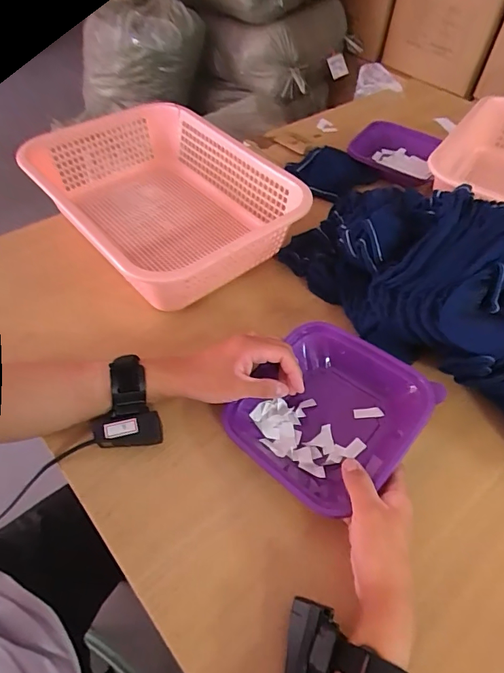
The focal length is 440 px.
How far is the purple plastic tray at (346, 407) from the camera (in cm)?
49.1
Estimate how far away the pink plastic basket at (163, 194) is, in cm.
69.1
